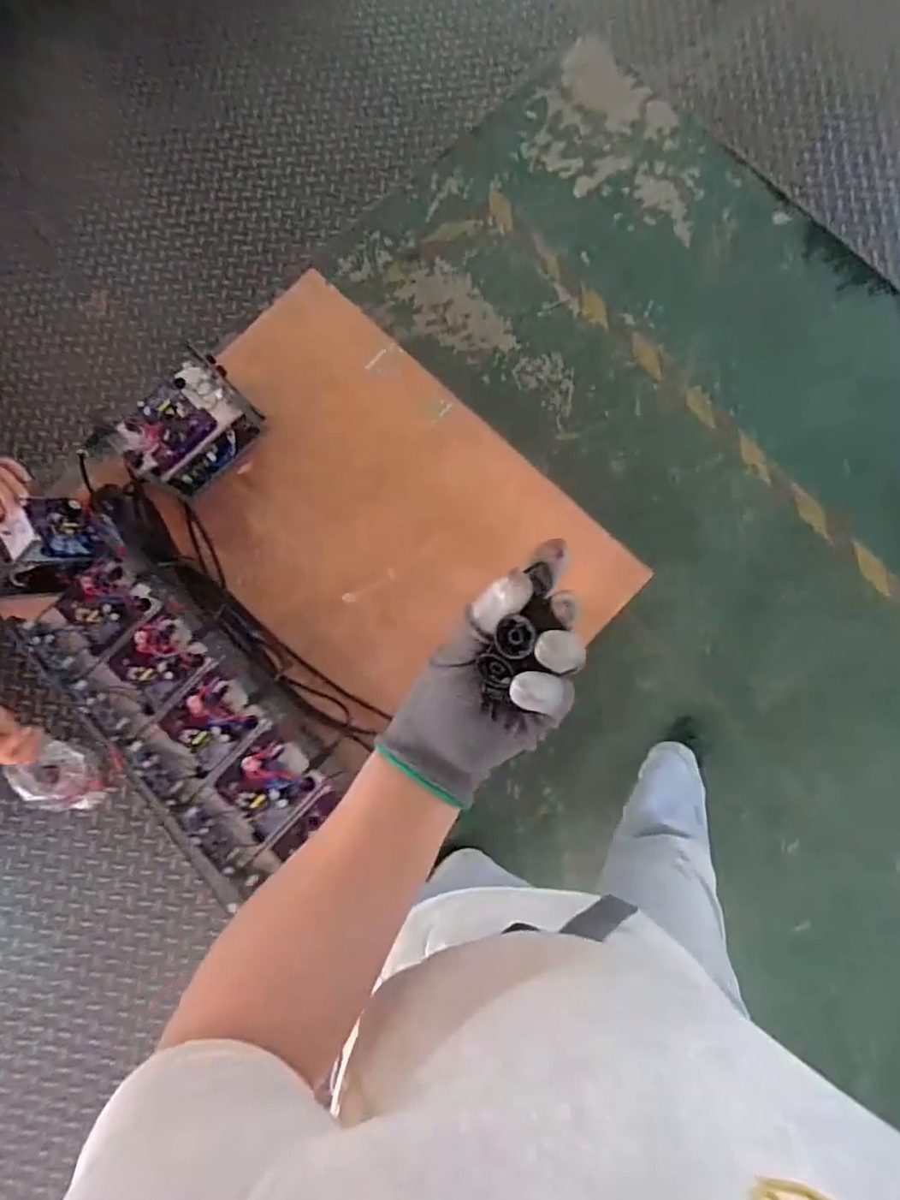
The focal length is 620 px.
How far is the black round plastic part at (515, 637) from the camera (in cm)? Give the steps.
Opposite edges: (514, 615), (514, 660)
Real span ≈ 2.3 cm
Span in pixels = 660 - 615 = 45 px
Depth = focal length * real span / span in pixels = 620 * 2.3 / 45 = 31.7 cm
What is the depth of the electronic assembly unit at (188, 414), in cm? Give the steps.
Opposite edges: (135, 477), (232, 383)
Real span ≈ 26.0 cm
Span in pixels = sqrt((232 - 135)^2 + (477 - 383)^2) = 135 px
Depth = focal length * real span / span in pixels = 620 * 26.0 / 135 = 119.4 cm
